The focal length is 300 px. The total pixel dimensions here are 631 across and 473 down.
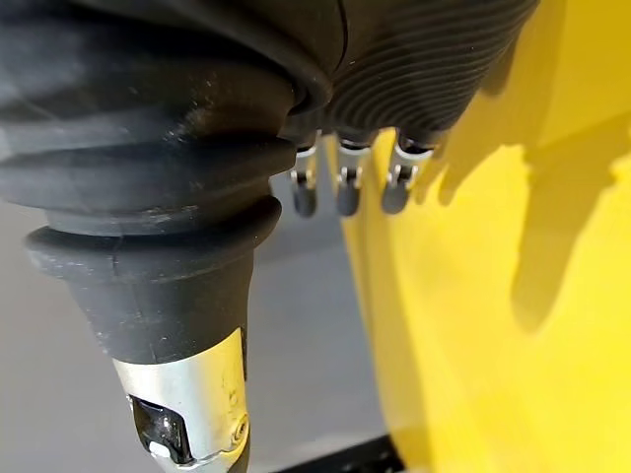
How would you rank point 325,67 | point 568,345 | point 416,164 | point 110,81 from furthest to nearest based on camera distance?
point 416,164
point 568,345
point 325,67
point 110,81

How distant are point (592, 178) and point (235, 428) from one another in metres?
0.11

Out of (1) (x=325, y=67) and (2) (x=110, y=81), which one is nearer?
(2) (x=110, y=81)

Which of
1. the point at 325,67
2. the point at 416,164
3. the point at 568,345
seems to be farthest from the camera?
the point at 416,164

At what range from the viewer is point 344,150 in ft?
0.50

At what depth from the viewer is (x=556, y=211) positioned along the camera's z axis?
0.265ft

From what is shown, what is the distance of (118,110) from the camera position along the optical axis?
0.04 metres

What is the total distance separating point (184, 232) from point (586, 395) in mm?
115

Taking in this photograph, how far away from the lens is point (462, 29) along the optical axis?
63 millimetres

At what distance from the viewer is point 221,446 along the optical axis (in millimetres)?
86

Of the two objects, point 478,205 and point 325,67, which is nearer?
point 325,67

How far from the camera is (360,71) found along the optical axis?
0.07 meters

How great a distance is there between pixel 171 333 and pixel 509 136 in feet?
0.36

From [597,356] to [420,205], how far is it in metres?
0.10

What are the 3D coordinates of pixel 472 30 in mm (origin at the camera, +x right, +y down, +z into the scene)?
(35, -47, 63)

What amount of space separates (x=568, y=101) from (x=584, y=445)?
98mm

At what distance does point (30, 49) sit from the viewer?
36 millimetres

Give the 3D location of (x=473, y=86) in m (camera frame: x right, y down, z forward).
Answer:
(0.044, -0.043, 0.080)

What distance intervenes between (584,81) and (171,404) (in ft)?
0.41

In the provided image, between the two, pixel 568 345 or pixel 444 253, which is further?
pixel 444 253

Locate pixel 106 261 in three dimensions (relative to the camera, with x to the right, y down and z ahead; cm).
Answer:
(-3.5, 0.2, 5.2)

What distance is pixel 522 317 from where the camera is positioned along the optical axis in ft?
0.33

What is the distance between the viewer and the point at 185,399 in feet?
0.24
